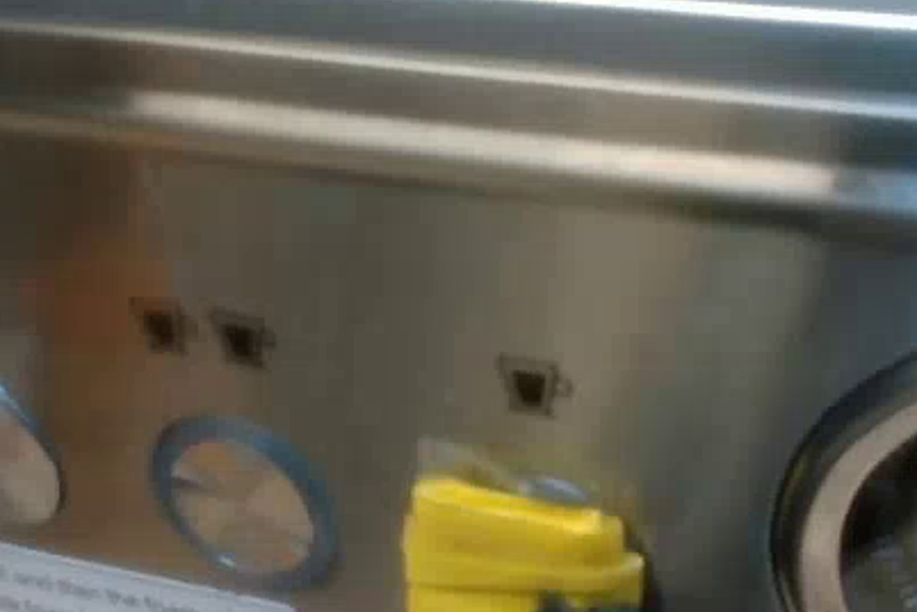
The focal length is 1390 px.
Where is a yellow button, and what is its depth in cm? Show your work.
Pixel: (502, 553)
Edges: (402, 565), (643, 553)
Size in the image = sqrt((643 - 402)^2 + (565 - 553)^2) = 241 px
True size: about 2.3 cm
Depth = focal length * true size / size in the image = 1390 * 2.3 / 241 = 13.3 cm
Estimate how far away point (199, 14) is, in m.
0.113
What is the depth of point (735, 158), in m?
0.101
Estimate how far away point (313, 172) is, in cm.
11.6
